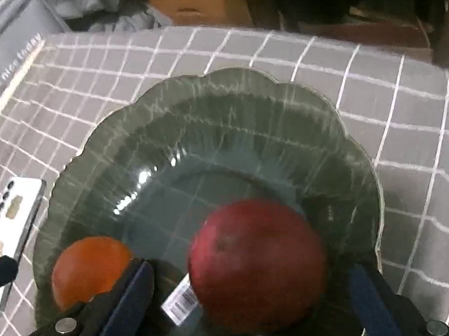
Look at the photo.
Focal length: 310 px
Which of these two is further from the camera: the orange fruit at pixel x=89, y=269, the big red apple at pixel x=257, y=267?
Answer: The orange fruit.
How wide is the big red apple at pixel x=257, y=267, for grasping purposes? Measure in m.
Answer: 0.066 metres.
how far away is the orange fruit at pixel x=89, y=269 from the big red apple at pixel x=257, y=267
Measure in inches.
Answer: 4.3 inches.
